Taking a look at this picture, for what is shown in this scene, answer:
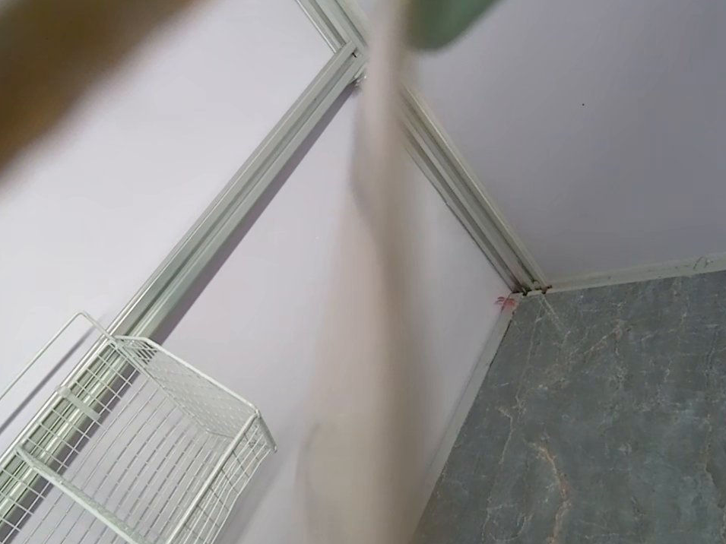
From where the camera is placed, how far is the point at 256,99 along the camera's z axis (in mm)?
578

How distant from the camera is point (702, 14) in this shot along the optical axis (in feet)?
1.628

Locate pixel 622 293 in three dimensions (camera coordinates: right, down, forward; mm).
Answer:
(294, 26, 651)

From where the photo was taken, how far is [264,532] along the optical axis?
522 mm

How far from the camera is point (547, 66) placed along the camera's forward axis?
1.920 ft

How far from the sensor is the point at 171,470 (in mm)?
467

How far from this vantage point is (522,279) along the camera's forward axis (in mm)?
787

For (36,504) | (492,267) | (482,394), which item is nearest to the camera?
(36,504)

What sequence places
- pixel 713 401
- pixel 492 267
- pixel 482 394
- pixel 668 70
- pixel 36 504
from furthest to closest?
pixel 492 267, pixel 482 394, pixel 668 70, pixel 713 401, pixel 36 504

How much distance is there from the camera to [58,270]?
1.399ft

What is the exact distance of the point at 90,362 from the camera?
15.91 inches

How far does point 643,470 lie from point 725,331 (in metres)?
0.153

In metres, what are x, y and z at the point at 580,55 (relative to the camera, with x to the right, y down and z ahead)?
(0.210, -0.200, 0.565)

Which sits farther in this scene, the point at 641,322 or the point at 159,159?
the point at 641,322

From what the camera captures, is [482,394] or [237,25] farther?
[482,394]

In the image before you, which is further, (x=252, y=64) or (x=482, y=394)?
(x=482, y=394)

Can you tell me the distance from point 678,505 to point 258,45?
579 millimetres

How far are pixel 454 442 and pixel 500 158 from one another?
336 millimetres

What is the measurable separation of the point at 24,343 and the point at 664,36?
0.623m

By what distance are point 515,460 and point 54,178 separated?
53.8cm

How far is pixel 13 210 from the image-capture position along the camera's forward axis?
411 millimetres

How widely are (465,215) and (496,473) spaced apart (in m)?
0.325

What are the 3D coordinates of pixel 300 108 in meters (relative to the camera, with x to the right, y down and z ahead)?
(-0.075, -0.174, 0.595)
